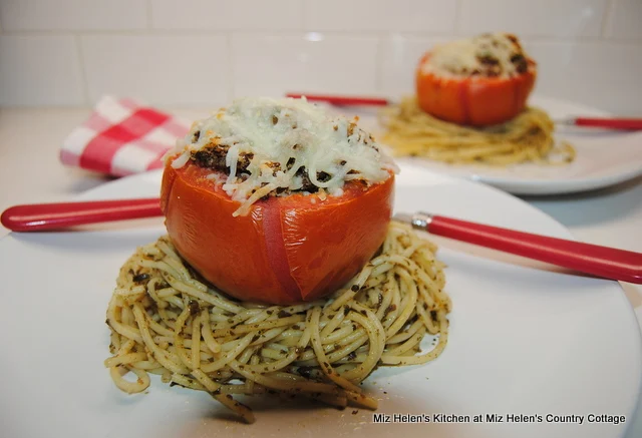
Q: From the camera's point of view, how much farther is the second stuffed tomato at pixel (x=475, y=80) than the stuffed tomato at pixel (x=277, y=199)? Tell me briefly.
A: Close to 22 centimetres.
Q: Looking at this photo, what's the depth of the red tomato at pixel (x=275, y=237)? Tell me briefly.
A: 32 centimetres, roughly.
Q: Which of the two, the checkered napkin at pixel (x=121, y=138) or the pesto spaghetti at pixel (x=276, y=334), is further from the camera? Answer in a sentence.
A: The checkered napkin is deeper.
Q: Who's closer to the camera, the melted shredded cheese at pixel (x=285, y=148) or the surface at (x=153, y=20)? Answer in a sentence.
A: The closer one is the melted shredded cheese at pixel (x=285, y=148).
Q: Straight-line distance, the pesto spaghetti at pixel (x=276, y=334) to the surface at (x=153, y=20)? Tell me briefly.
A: 37 centimetres or so.
